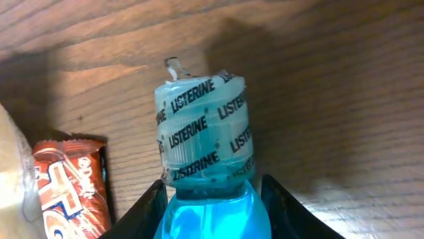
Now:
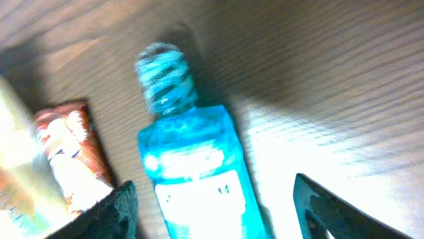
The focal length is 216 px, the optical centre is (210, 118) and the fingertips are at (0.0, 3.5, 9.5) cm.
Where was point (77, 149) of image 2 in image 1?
[77, 209]
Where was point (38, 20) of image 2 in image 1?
[66, 28]
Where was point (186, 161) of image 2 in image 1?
out of view
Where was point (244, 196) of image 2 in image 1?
out of view
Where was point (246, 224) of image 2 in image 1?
out of view
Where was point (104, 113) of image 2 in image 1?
[124, 162]
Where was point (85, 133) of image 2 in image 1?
[91, 189]
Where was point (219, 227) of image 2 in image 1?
out of view
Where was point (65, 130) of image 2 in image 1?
[68, 180]
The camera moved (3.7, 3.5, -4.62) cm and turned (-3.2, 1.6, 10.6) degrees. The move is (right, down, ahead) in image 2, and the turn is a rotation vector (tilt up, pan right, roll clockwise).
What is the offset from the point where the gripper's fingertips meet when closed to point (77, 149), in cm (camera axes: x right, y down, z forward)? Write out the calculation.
Match in image 1: (77, 209)
Lens distortion: small
With the camera's turn undone = (77, 209) rotated by (3.2, -1.6, -10.6) degrees = (90, 220)
Parallax in y = 220 − 149 = 71 px
Pixels from centre = 220 − 118 = 102 px
Depth = (focal length × move down − pixels from centre × move ahead) ÷ parallax = (216 × 3.5 − 102 × (-4.62)) ÷ 71 = (756 − (-471.24)) ÷ 71 = 1227.24 ÷ 71 = 17.3 cm
Right of the camera = (x − centre x) × depth ÷ focal length = (77 − 210) × 17.3 ÷ 216 = -10.7 cm
Down from the camera = (y − centre y) × depth ÷ focal length = (149 − 118) × 17.3 ÷ 216 = 2.5 cm
Offset = (right, down, depth) − fingertips = (-10.7, 2.5, 17.3) − (0.0, 3.5, 9.5) = (-10.7, -1.0, 7.8) cm
Between the fingers? no
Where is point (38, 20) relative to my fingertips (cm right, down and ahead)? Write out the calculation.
Match in image 1: (66, 28)
Lens distortion: small
With the camera's turn undone = (66, 28) rotated by (3.2, -1.6, -10.6) degrees = (38, 42)
Parallax in y = 42 − 20 = 22 px
Pixels from centre = 42 − 118 = -76 px
Depth = (focal length × move down − pixels from centre × move ahead) ÷ parallax = (216 × 3.5 − (-76) × (-4.62)) ÷ 22 = (756 − 351.12) ÷ 22 = 404.88 ÷ 22 = 18.4 cm
Right of the camera ≈ -14.9 cm
Down from the camera ≈ -8.4 cm
Offset = (right, down, depth) − fingertips = (-14.9, -8.4, 18.4) − (0.0, 3.5, 9.5) = (-14.9, -11.9, 8.9) cm
Between the fingers? no
